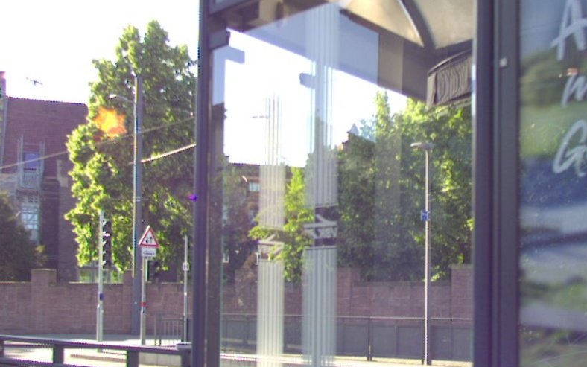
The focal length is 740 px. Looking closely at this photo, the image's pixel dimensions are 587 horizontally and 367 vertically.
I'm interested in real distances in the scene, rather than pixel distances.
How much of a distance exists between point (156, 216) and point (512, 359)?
91.2ft

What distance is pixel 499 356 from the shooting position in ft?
46.7

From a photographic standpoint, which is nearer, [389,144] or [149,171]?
[389,144]

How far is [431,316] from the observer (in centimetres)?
1547

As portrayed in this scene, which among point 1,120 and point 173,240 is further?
point 1,120

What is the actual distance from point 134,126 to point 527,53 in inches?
1396

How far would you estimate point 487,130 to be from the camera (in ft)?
7.36

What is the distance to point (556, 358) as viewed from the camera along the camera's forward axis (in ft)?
44.2

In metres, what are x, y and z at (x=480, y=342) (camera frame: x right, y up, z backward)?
(3.81, -3.14, -14.68)

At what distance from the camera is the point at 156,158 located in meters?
41.8

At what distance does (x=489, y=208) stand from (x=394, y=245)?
91.2 ft

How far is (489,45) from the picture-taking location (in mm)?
2282

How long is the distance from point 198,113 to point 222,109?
4.1 inches

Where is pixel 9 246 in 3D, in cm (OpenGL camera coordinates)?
(-1715, -382, -4550)

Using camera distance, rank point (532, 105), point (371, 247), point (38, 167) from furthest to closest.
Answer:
point (38, 167)
point (371, 247)
point (532, 105)

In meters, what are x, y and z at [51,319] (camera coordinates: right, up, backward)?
(-10.25, -5.67, -31.46)

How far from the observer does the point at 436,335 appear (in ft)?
50.3

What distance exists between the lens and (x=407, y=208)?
1156 inches

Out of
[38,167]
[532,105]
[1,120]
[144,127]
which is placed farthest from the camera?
[1,120]

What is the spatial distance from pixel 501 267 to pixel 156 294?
29.7m

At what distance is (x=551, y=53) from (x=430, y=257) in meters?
13.8

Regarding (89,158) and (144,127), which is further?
(89,158)

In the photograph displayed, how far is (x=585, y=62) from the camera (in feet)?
6.99
